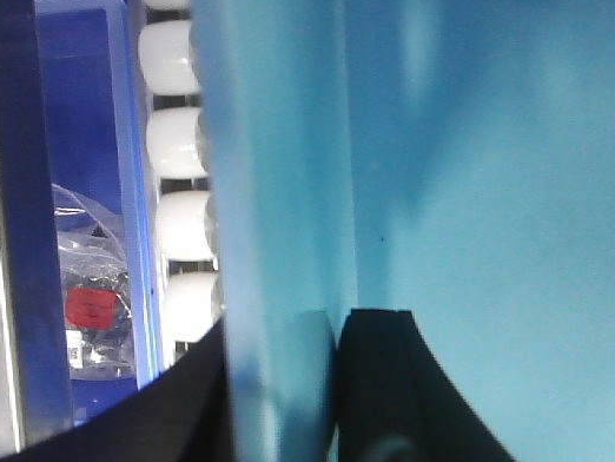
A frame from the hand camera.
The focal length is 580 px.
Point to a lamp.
Not visible
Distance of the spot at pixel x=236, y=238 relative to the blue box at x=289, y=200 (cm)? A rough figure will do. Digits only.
2
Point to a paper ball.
No paper ball in view
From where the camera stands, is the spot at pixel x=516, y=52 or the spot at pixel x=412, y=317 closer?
spot at pixel x=412, y=317
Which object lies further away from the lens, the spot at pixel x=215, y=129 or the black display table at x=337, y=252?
Can't see any black display table
